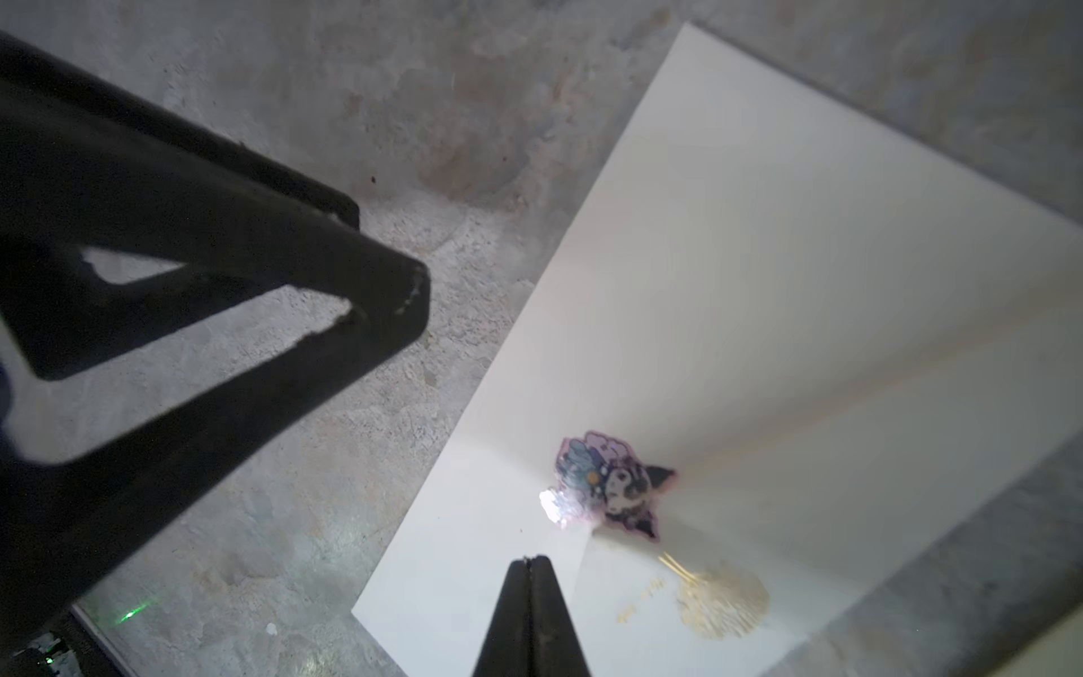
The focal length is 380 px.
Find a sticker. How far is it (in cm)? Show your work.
Location: (611, 487)
Edge pixels: (555, 472), (655, 500)
Size in the image = sqrt((655 - 555)^2 + (500 - 472)^2) = 104 px
Actual size ≈ 3.0 cm
Distance from the camera = focal length * actual size / size in the image = 380 * 3.0 / 104 = 11.0 cm
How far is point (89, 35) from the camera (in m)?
0.182
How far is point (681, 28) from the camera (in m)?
0.092
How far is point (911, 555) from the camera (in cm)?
8.9
